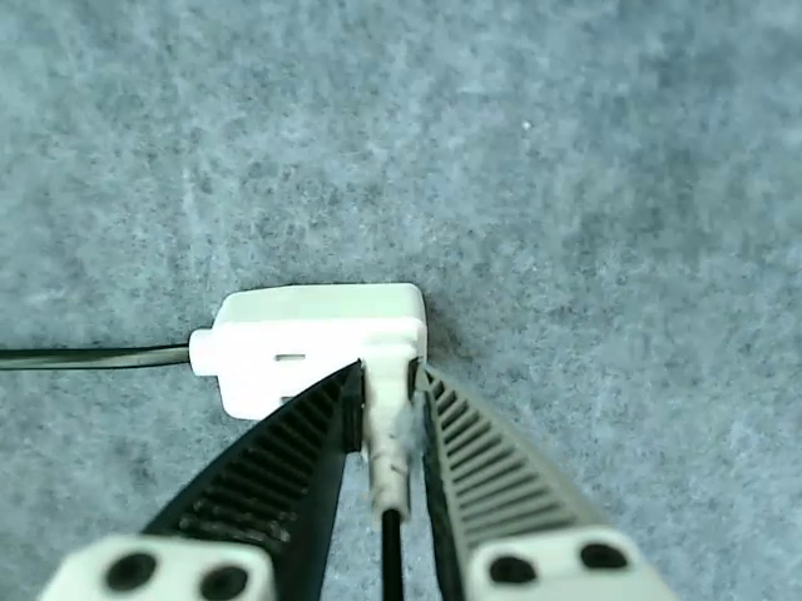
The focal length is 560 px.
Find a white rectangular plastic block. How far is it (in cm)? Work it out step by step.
Position in the image: (273, 341)
Edges: (198, 374), (420, 292)
Size in pixels = sqrt((420 - 198)**2 + (374 - 292)**2) = 237 px
True size ~ 5.8 cm
Distance = focal length * true size / size in pixels = 560 * 5.8 / 237 = 13.7 cm
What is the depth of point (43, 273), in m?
0.136
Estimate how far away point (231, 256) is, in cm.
13.6
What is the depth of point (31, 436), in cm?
15.8
